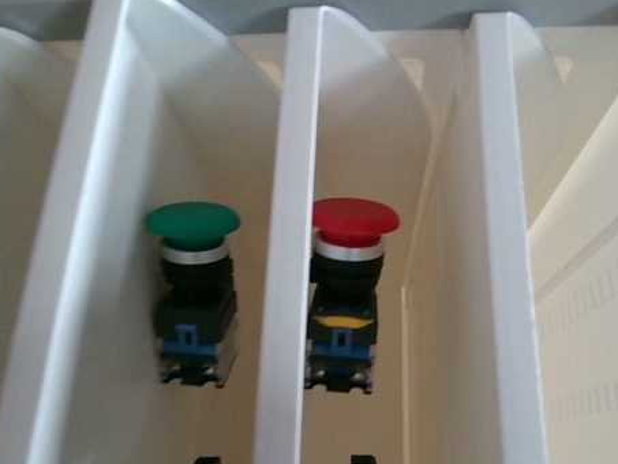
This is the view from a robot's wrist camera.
Length of the green-capped button at pixel 190,225? Tell me briefly.
The longest measurement of the green-capped button at pixel 190,225 is around 0.037 m.
How far is the red-capped button at pixel 348,221 from me, looking through this camera? Tell me briefly.
The red-capped button at pixel 348,221 appears at a camera distance of 0.196 m.
